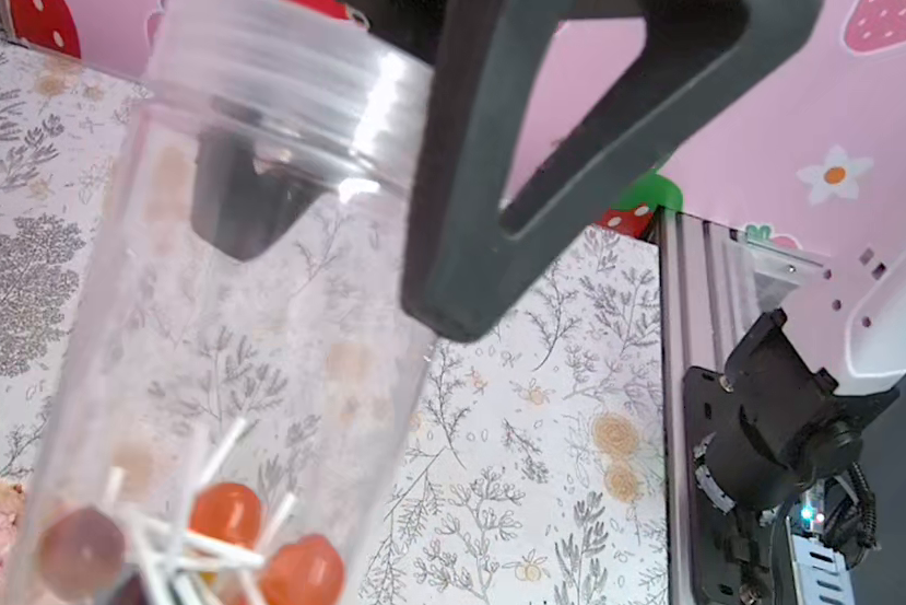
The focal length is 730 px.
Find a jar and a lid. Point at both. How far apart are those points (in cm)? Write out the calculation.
Jar: pixel (152, 551), depth ≈ 10.6 cm
Lid: pixel (298, 73), depth ≈ 9.9 cm
Offset in the image plane ≈ 6.6 cm
Depth offset = 10.6 - 9.9 = 0.7 cm
Straight-line distance = sqrt(offset in the image plane^2 + depth offset^2) = sqrt(6.6^2 + 0.7^2) = 6.6 cm
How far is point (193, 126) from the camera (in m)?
0.101
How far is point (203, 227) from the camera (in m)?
0.102
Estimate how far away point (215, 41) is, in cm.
9.9
